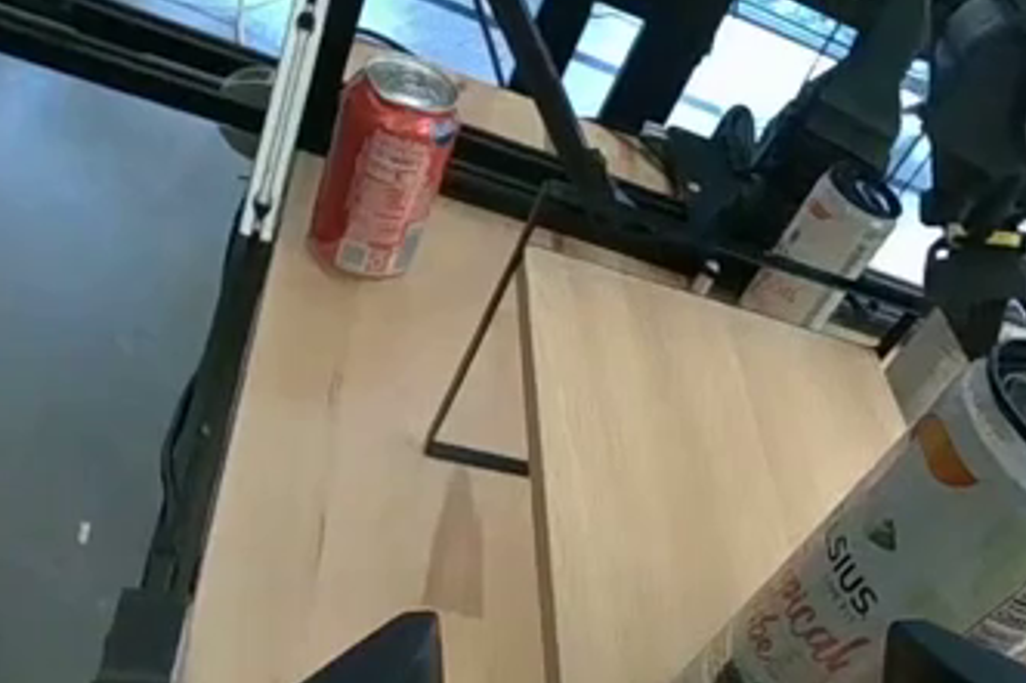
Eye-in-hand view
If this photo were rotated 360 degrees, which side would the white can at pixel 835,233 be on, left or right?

Right.

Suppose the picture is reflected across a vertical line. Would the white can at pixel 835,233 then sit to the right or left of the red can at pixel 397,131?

Left.

